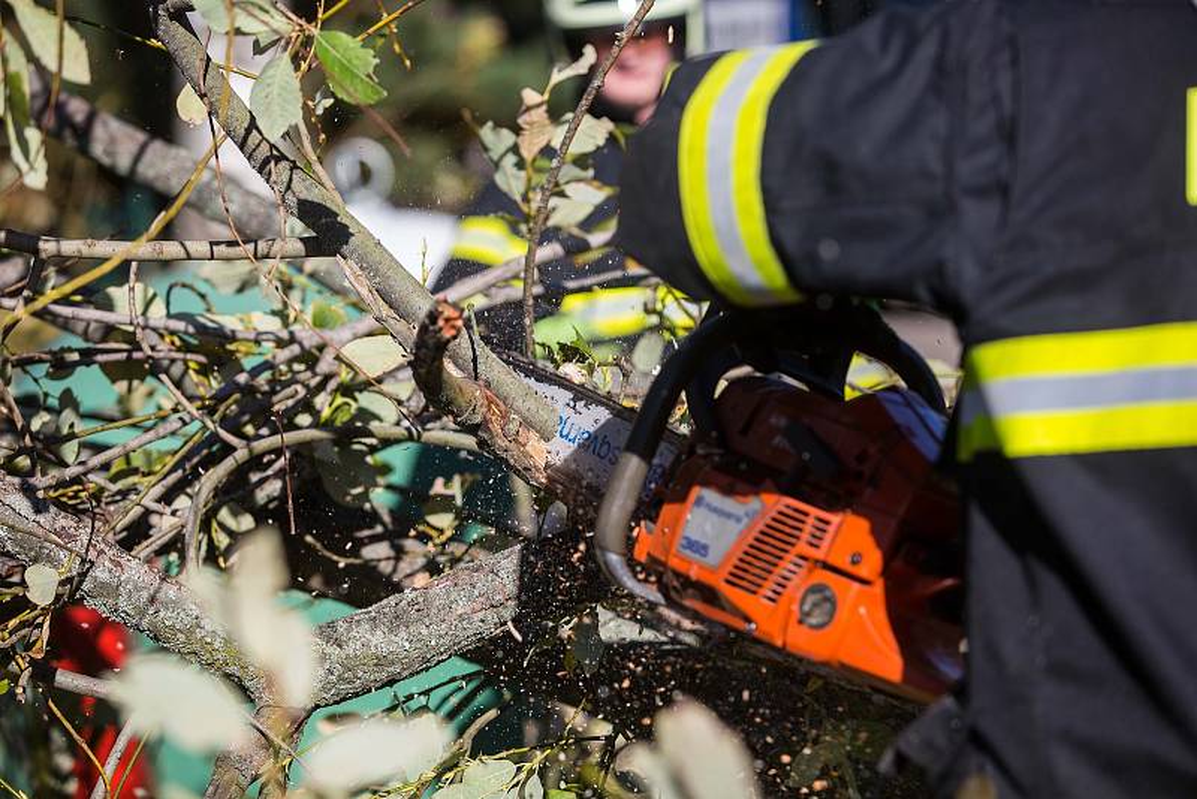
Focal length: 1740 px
Is the silver reflective stripe at (727, 171) more than 0.047 metres wide, edge to edge? Answer yes or no.
=> no
What's the range from the camera to the silver reflective stripe at (727, 171) (meters)?
=> about 1.42 metres
